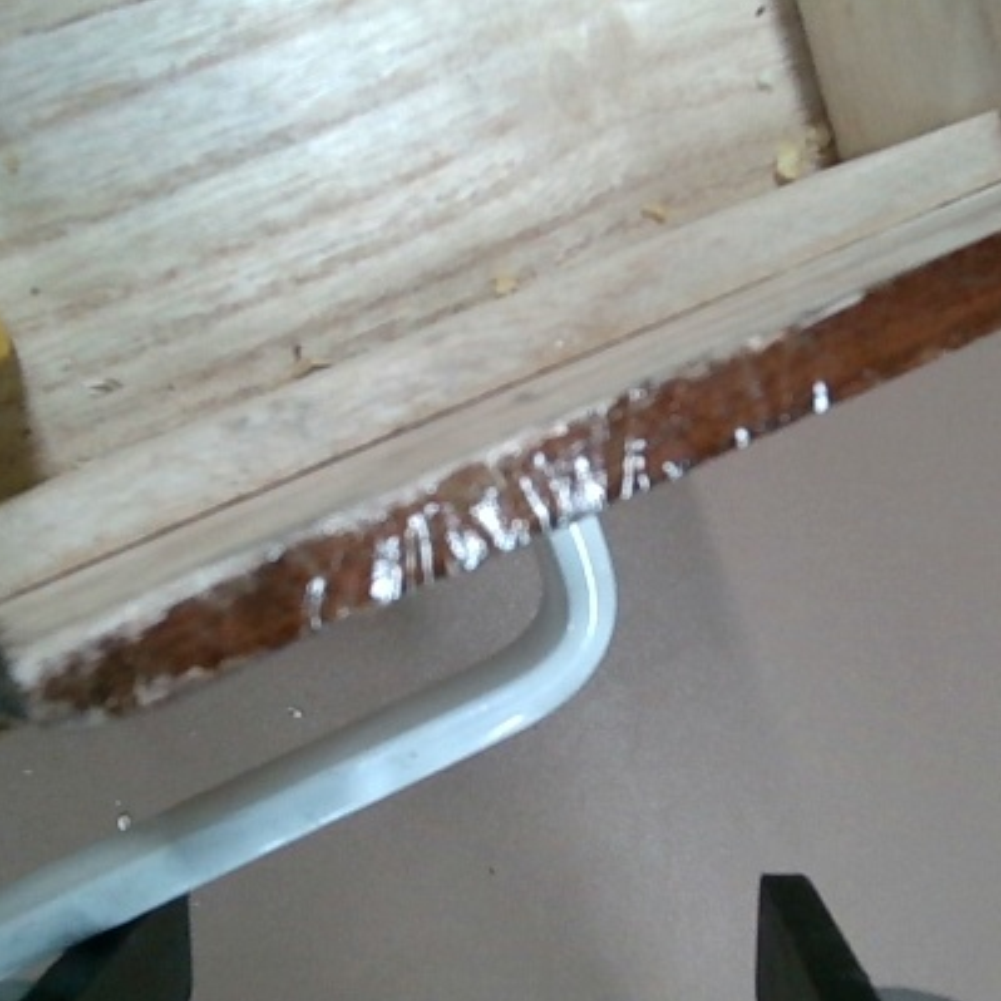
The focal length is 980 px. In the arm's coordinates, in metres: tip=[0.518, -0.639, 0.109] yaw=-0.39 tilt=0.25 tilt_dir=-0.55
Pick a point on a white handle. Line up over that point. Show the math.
White handle: pixel (470, 723)
Spot straight below the gripper: (389, 742)
Offset right in the picture: about -0.002 m
Offset up in the picture: about 0.044 m
Picture right, in the arm's axes = (cos(yaw), sin(yaw)) = (cos(-0.39), sin(-0.39)) = (0.925, -0.380)
Picture up, in the arm's axes = (-sin(yaw), cos(yaw)) = (0.380, 0.925)
Move = offset right * picture right + offset up * picture up = -0.002 * (0.925, -0.380) + 0.044 * (0.380, 0.925) = (0.015, 0.041) m
Target = tip + move = (0.518, -0.639) + (0.015, 0.041) = (0.533, -0.598) m
Length of the move = sqrt(0.015^2 + 0.041^2) = 0.044 m
Lined up before moving (within 0.02 m)? 0.044 >= 0.02, so no
